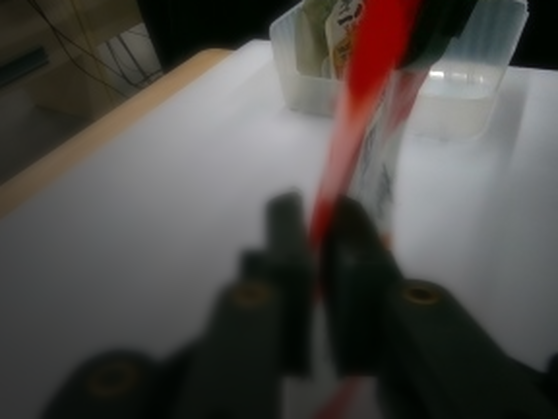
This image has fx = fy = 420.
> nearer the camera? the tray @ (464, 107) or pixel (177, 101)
the tray @ (464, 107)
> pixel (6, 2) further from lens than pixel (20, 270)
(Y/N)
Y
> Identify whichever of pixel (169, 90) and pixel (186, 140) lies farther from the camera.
pixel (169, 90)
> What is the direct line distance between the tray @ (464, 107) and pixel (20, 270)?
approx. 40.6 centimetres
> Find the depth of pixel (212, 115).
approx. 49.2 centimetres
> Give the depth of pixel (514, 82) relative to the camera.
approx. 46.9 centimetres
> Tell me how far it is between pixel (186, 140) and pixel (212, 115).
approx. 5.4 centimetres
